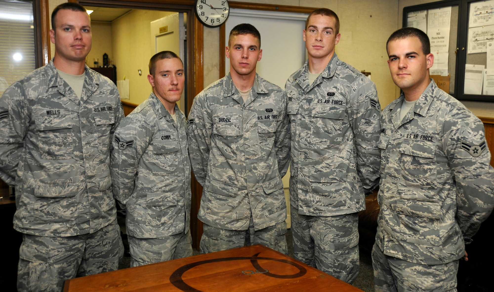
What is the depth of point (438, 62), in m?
4.457
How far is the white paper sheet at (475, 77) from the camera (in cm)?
412.1
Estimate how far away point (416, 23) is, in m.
4.688
